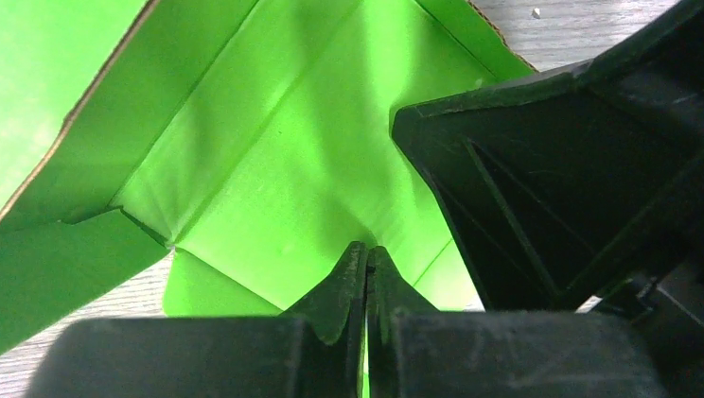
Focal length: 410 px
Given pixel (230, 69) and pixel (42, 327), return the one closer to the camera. Going with pixel (42, 327).
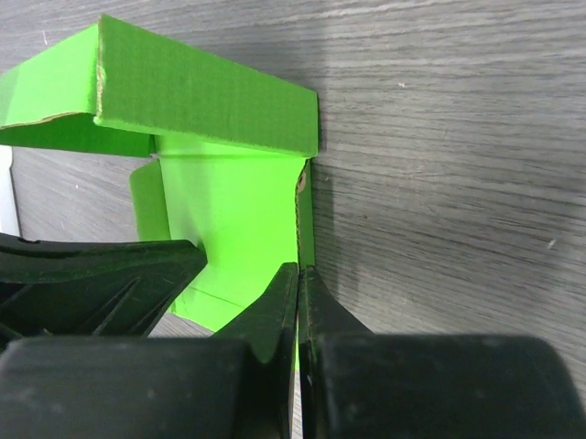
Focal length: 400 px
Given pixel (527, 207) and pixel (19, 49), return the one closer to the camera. Going with pixel (527, 207).
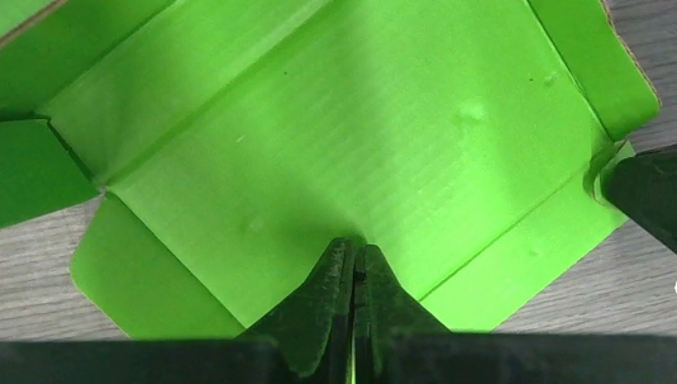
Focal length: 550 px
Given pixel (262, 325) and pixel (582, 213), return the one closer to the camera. Going with pixel (262, 325).
